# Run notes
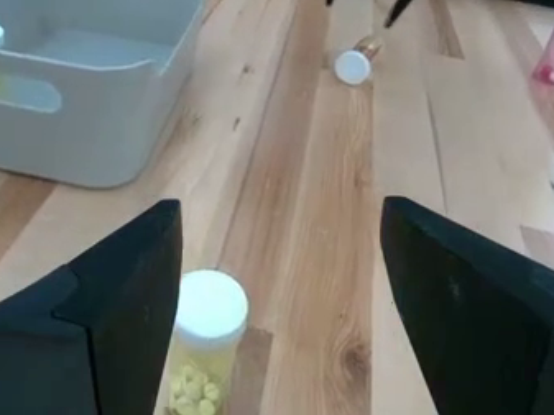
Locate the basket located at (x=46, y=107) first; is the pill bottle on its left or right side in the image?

right

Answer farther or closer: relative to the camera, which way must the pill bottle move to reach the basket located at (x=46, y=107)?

farther

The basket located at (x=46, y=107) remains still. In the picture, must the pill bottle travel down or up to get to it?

up

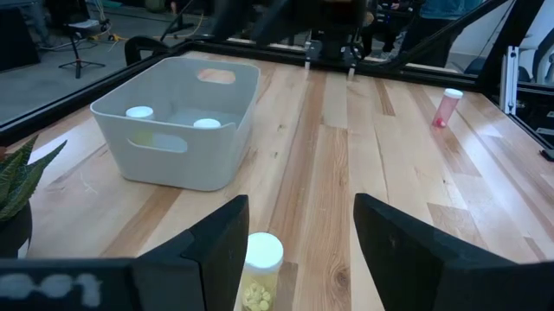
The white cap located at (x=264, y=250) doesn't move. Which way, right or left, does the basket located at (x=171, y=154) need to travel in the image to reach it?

right

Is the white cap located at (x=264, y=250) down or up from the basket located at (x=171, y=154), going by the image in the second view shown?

down

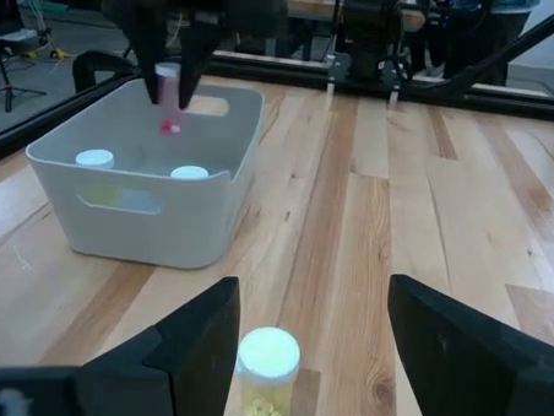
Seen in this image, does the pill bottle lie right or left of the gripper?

left

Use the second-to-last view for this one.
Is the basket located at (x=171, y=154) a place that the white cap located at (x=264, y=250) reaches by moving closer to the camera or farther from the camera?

farther

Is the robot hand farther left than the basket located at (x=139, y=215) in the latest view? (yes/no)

No

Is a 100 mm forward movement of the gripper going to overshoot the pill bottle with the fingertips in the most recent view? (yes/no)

Yes

